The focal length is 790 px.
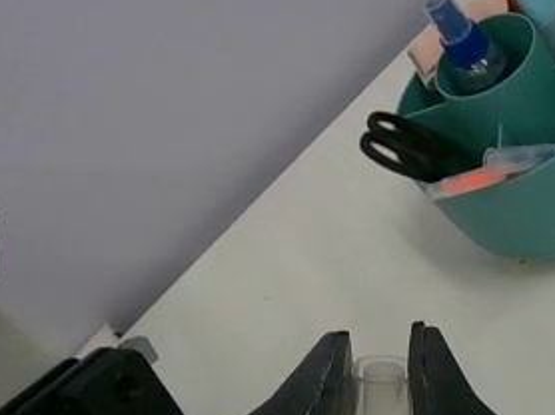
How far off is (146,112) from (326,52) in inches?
6.25

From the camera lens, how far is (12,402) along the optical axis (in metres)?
0.22

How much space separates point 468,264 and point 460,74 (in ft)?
0.43

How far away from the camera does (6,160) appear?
25.37 inches

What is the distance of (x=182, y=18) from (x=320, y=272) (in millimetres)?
225

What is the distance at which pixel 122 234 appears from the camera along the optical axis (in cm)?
70.5

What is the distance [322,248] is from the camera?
0.61 metres

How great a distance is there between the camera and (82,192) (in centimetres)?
67.5

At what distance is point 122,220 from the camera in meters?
0.70

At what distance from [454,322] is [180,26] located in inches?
12.64

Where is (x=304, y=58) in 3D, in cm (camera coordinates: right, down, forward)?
(2.5, -12.6, 68.5)

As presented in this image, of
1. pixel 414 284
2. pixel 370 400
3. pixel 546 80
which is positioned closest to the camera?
pixel 370 400

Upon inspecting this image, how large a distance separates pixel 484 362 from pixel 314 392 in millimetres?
365

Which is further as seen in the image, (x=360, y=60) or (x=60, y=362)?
(x=360, y=60)

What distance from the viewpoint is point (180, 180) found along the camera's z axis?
2.294 ft

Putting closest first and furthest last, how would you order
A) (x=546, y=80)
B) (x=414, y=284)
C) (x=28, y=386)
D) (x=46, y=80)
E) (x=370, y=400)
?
(x=370, y=400), (x=28, y=386), (x=546, y=80), (x=414, y=284), (x=46, y=80)

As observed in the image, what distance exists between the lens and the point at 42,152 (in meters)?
0.65

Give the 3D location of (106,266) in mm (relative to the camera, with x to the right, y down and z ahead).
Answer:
(-144, 52, 714)

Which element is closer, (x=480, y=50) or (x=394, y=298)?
(x=480, y=50)

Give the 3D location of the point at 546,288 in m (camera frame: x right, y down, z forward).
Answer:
(0.159, 0.048, 0.450)

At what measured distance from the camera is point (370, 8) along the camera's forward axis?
0.68 meters

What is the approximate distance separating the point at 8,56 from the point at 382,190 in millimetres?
286

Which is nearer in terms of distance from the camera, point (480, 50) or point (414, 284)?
point (480, 50)
